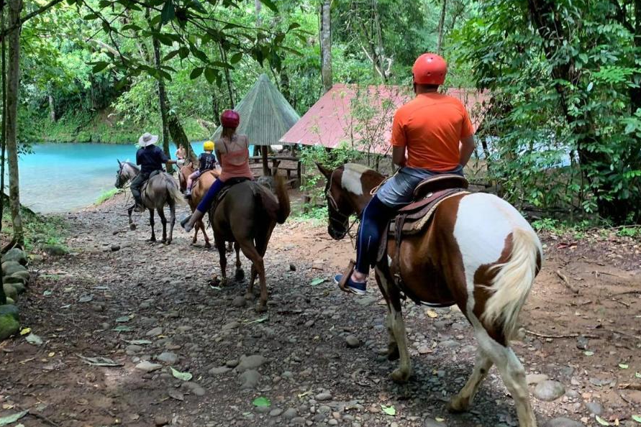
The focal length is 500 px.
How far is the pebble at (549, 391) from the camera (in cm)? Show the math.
Edges: (533, 390), (565, 390)
Actual span ≈ 22.7 cm
Apparent span = 565 − 533 = 32 px
Distance = focal length × actual span ÷ apparent span = 500 × 22.7 ÷ 32 = 354.7 cm
